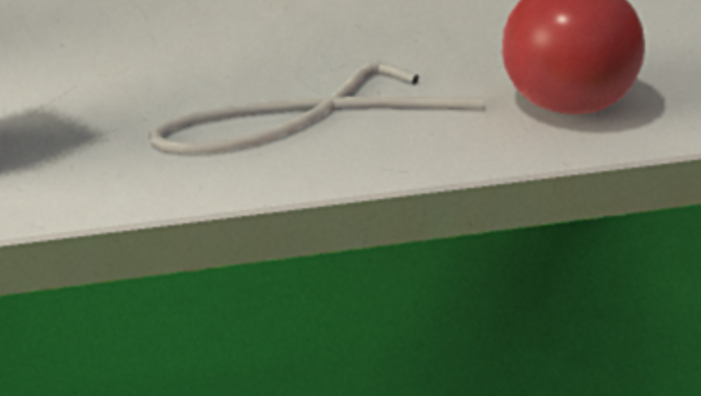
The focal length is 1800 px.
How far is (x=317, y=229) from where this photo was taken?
33.90 inches

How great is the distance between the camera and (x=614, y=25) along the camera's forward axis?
0.908 meters

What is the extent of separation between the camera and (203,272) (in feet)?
8.114

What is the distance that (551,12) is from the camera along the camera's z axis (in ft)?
2.983
